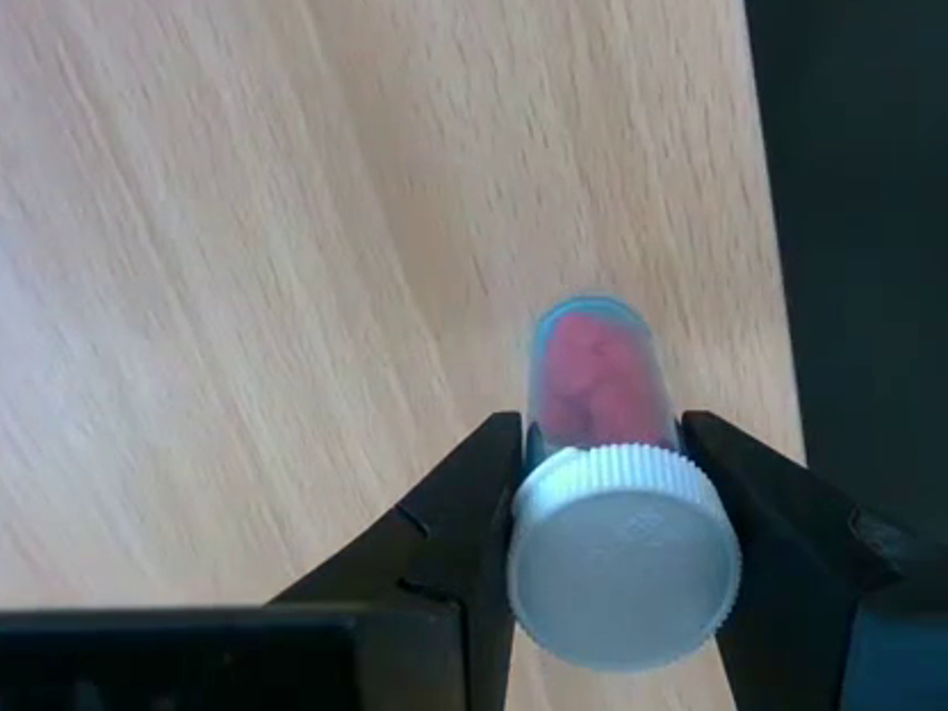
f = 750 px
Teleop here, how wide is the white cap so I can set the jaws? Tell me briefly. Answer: Just about 2.4 cm.
